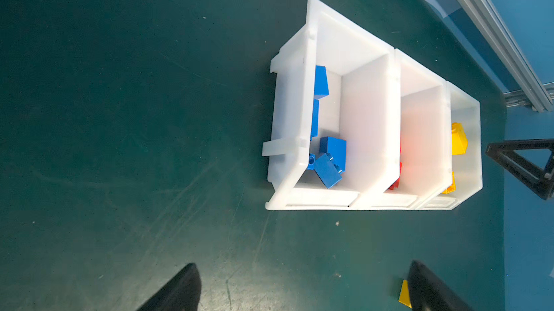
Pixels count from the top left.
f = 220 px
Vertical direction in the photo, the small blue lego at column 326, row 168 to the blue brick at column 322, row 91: up.
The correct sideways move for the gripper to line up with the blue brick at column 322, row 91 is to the right.
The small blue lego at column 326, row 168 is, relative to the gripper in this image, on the right.
